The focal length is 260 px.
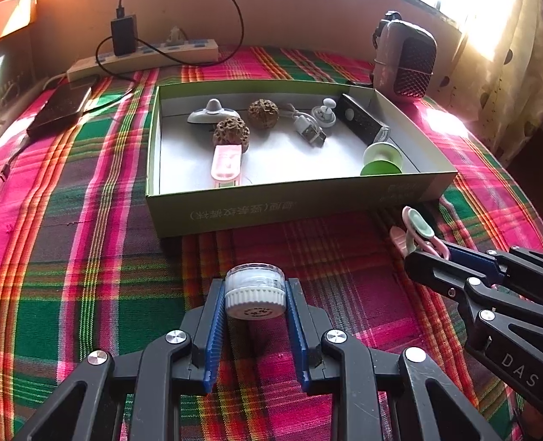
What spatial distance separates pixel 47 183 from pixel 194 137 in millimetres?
138

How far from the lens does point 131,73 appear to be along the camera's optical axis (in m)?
0.32

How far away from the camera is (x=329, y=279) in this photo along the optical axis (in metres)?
0.15

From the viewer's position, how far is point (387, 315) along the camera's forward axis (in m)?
0.14

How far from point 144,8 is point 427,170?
0.53m

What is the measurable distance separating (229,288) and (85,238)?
106 mm

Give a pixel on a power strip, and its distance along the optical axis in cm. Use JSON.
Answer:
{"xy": [143, 57], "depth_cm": 31.2}

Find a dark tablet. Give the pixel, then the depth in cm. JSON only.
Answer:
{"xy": [61, 109], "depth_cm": 21.2}

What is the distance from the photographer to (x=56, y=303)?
107 mm

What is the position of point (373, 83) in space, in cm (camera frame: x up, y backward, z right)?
(20.7, -34.1, 15.8)

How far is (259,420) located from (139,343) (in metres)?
0.07

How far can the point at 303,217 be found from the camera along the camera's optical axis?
0.17 m

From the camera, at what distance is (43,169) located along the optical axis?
0.17m

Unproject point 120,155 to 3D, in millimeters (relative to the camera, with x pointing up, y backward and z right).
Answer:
(55, -190, -126)

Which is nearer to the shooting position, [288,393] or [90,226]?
[288,393]

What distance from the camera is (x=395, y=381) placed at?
64 mm

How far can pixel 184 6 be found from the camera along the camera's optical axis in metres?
0.35

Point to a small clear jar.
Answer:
[254, 300]

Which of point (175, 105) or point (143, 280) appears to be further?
point (175, 105)

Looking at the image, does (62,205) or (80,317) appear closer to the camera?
(80,317)
